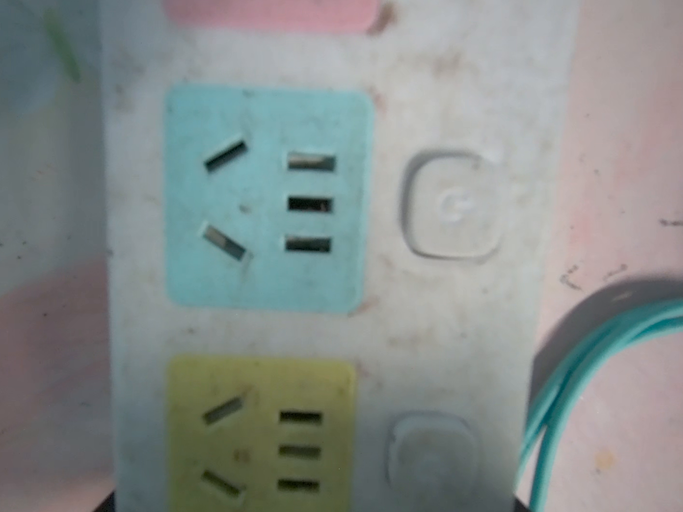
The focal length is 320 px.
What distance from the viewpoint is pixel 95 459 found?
87mm

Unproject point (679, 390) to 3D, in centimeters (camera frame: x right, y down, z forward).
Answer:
(9.7, 3.6, 10.4)

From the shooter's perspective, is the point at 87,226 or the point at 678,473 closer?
the point at 87,226

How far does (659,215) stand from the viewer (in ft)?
0.319

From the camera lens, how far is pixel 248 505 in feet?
0.182

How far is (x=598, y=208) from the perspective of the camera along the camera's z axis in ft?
0.312

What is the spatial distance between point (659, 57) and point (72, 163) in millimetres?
150

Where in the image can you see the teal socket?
(267, 199)

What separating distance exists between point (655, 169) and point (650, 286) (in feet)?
0.095

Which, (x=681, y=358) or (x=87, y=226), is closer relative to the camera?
(x=87, y=226)

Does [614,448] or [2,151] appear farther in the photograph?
[614,448]

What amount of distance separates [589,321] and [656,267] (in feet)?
0.070

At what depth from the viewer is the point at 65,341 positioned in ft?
0.272

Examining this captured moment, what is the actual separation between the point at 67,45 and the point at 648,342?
17.2 cm

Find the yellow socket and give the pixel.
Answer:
(261, 447)

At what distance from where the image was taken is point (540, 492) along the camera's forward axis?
9.5 centimetres

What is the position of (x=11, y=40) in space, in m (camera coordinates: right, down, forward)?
(-0.082, -0.050, 0.074)

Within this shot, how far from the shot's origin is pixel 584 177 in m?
0.094

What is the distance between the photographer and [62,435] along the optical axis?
86 mm
